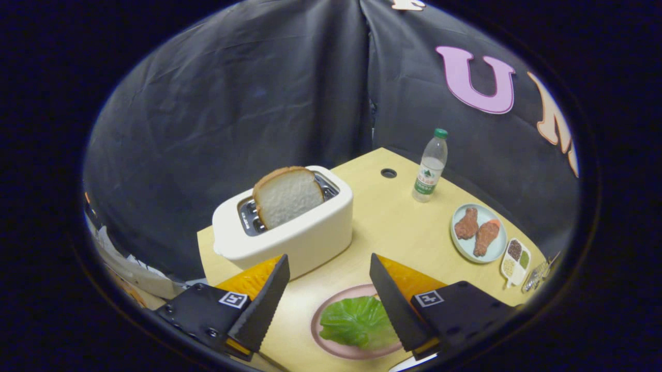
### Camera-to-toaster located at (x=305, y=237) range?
21.4 cm

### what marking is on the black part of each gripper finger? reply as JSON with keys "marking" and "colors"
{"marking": "square fiducial-style tag", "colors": ["black", "white"]}

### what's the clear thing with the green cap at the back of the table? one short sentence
It's a plastic bottle.

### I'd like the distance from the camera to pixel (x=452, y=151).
50.9 cm

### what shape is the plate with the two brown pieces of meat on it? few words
Round

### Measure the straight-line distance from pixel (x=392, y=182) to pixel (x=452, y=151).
29.3 cm

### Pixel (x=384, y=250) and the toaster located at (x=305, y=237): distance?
19.9 cm

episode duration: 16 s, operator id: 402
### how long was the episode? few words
16 s

